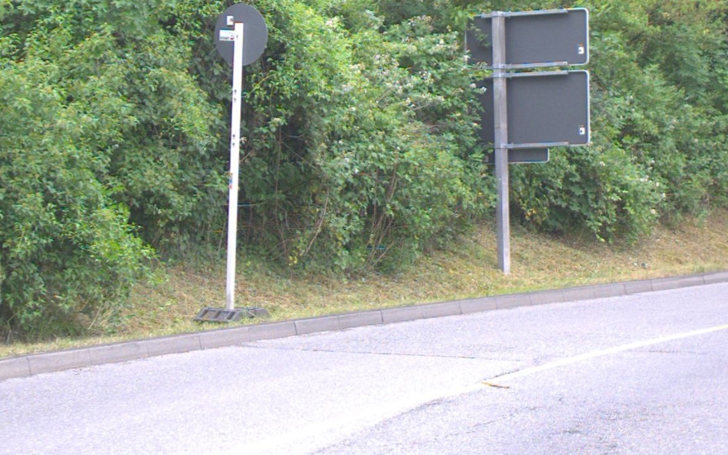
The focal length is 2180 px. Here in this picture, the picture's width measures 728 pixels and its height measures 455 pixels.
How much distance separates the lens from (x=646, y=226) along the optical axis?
34.4 m

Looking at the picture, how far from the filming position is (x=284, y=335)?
20.1m

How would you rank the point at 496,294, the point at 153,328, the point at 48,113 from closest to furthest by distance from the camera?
the point at 48,113
the point at 153,328
the point at 496,294

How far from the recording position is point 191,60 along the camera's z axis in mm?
21997

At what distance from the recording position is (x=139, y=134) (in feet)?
65.9

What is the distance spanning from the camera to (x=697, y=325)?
2298cm

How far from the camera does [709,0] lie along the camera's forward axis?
125ft

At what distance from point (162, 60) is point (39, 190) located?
4085 millimetres

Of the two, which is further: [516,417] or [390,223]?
[390,223]

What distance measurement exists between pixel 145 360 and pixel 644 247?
17.6 metres

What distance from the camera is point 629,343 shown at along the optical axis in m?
20.4

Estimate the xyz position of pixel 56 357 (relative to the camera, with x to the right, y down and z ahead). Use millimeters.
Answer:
(-2296, 969, 16247)

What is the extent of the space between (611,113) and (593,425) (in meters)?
21.2

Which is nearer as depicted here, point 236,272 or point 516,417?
point 516,417

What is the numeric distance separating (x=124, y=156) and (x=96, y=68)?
6.40ft

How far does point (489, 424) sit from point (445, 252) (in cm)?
1474

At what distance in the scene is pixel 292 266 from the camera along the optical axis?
2536 centimetres

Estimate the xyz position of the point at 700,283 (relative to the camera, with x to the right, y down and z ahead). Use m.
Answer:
(4.68, 0.77, 30.59)

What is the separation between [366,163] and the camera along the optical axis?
24640 millimetres

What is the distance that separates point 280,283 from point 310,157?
216 centimetres

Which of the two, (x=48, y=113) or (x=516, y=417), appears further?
(x=48, y=113)

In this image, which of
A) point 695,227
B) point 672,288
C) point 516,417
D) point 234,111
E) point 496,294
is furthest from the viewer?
point 695,227

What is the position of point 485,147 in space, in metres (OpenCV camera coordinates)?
(1.66, -1.09, 29.94)
